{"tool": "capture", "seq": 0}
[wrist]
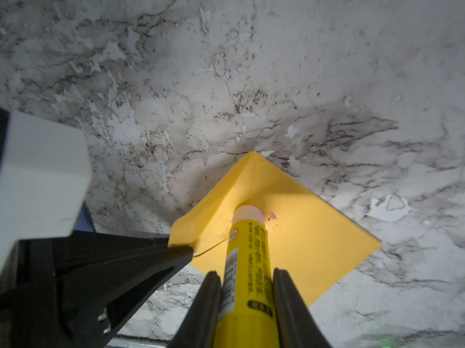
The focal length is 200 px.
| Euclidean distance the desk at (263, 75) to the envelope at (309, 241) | 11.1 cm. |
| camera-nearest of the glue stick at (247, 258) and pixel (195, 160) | The glue stick at (247, 258). |
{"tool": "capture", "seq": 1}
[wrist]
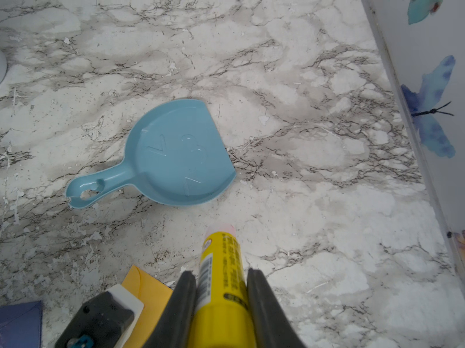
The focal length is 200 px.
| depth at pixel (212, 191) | 26.8 cm. |
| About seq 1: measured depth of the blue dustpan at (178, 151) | 27.6 cm. |
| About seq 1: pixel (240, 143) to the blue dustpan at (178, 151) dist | 9.1 cm. |
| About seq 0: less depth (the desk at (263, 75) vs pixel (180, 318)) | The desk at (263, 75). |
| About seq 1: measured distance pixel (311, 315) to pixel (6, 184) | 43.6 cm. |
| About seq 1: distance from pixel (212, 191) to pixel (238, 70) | 18.9 cm. |
